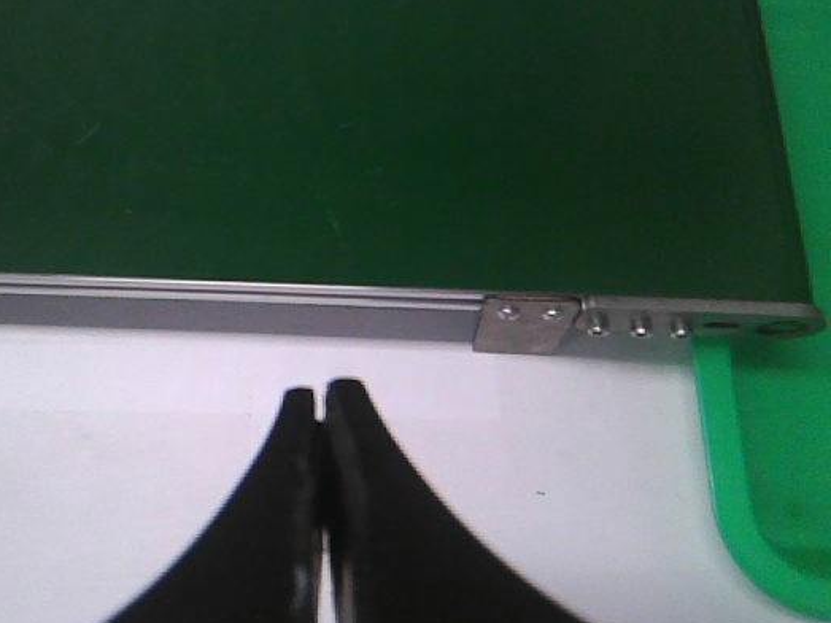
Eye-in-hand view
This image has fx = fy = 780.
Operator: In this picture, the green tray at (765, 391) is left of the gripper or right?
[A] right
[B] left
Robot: A
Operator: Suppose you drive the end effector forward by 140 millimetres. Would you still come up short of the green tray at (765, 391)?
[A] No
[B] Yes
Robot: B
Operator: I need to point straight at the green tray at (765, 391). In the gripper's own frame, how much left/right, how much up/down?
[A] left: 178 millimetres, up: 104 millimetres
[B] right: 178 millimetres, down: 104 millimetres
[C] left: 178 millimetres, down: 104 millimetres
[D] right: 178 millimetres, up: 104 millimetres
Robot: B
